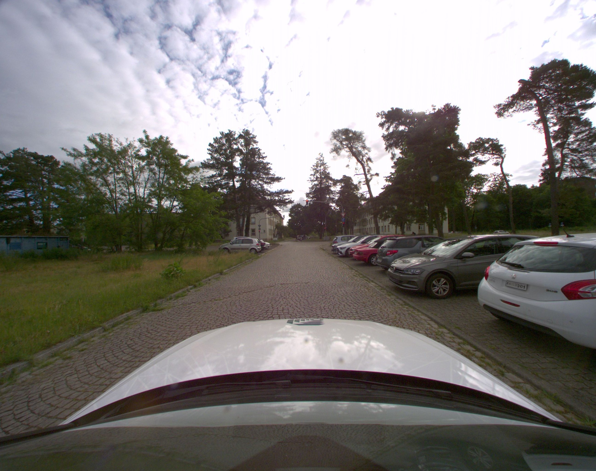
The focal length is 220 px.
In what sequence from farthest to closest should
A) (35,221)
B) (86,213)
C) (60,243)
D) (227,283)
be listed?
(35,221)
(60,243)
(86,213)
(227,283)

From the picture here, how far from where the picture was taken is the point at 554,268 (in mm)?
2836

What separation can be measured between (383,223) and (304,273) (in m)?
76.3

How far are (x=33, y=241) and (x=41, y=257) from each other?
1685mm

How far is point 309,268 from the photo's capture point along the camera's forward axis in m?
10.4

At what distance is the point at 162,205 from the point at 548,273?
22548mm

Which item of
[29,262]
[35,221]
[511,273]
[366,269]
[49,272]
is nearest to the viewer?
[511,273]

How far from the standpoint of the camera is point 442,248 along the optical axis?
19.4 ft

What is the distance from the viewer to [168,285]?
6.70m

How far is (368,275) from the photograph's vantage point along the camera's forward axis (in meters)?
8.36

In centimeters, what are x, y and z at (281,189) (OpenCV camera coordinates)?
(-379, -816, 4161)

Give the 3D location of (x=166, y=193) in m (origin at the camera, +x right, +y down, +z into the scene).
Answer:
(-10.19, -2.96, 16.72)

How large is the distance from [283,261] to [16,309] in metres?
10.1

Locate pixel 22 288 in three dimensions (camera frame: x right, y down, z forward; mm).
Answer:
(-9347, 1783, 7447)

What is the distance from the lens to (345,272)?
929 centimetres

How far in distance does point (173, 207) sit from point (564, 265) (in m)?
22.4

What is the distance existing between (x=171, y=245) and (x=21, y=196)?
48091 mm

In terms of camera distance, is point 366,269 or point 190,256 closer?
point 366,269

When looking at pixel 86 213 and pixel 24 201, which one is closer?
pixel 86 213

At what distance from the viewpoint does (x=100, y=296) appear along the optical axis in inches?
224

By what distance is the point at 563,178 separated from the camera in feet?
136

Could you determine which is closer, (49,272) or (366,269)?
(366,269)

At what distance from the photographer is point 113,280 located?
8122 mm
